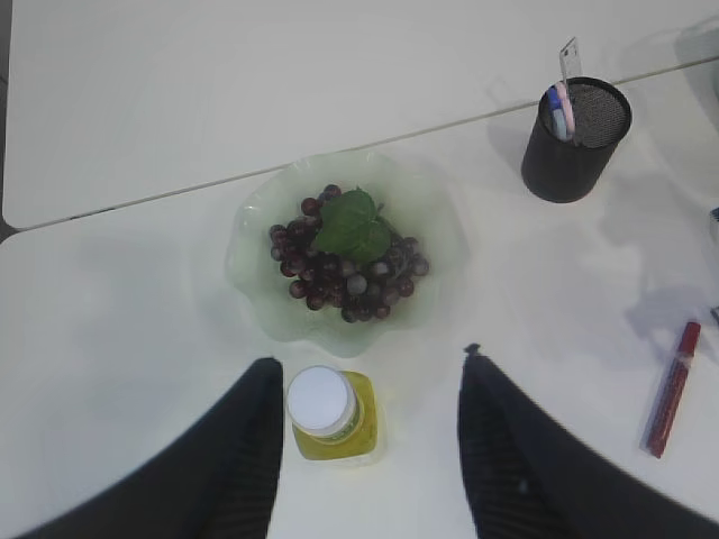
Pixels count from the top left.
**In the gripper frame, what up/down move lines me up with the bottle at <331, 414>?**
135 millimetres down.

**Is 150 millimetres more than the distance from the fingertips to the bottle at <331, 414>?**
No.

